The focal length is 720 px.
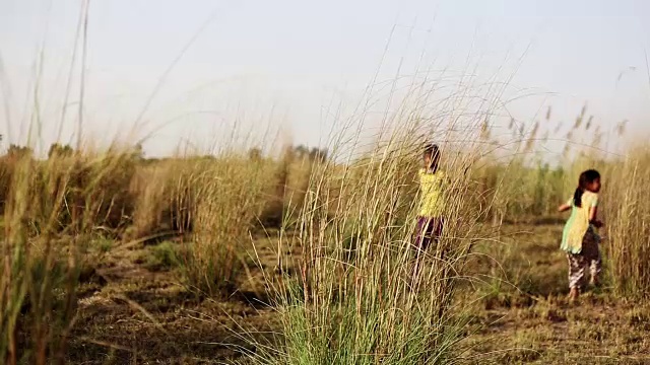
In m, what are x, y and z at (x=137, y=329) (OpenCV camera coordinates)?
(-1.17, 0.91, 4.45)

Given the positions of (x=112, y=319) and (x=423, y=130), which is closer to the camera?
(x=423, y=130)

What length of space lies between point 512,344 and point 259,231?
171 inches

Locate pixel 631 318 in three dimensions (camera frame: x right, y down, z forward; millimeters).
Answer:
(2202, 982, 5145)

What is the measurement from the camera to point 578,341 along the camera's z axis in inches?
179

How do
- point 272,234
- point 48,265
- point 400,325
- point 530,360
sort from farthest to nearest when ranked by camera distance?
1. point 272,234
2. point 530,360
3. point 400,325
4. point 48,265

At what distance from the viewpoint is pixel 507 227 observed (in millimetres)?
8523

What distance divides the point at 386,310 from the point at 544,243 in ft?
19.9

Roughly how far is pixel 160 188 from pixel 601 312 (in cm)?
526

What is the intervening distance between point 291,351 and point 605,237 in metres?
5.45

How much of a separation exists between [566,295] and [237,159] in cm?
299

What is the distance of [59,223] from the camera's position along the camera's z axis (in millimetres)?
2234

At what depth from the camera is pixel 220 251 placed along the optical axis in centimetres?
528

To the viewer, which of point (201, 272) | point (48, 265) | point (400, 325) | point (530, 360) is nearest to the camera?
point (48, 265)

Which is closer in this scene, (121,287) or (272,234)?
(121,287)

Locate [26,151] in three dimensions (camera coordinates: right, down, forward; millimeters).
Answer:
(-905, -94, 2172)

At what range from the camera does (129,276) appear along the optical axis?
611cm

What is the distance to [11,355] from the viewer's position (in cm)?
198

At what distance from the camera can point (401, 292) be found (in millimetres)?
2812

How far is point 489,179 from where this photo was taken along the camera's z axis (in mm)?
4691

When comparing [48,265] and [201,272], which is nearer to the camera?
[48,265]

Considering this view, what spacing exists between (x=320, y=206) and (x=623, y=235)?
3646 millimetres

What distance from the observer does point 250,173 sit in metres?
5.46
